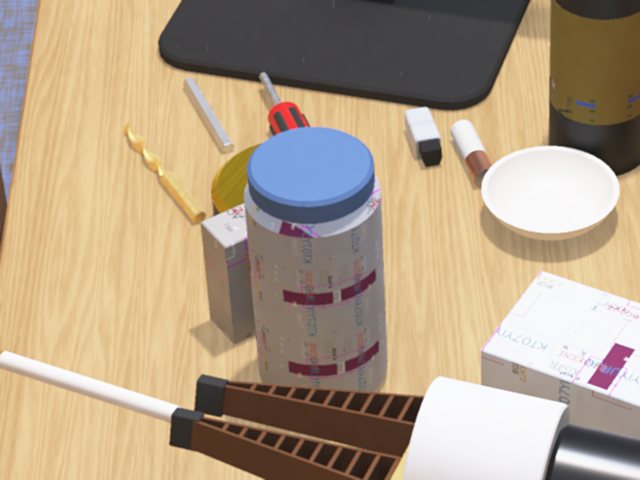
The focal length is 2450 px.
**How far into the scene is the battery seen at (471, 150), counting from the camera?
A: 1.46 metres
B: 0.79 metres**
A

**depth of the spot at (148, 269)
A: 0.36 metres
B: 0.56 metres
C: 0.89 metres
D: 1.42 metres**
D

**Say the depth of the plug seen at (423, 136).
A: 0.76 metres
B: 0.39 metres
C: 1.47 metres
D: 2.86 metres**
C

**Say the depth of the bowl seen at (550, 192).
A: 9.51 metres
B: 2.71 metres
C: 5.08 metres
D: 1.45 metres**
D

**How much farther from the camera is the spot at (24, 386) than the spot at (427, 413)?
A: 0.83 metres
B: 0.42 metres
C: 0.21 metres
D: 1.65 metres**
C

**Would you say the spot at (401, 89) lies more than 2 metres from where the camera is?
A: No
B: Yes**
A

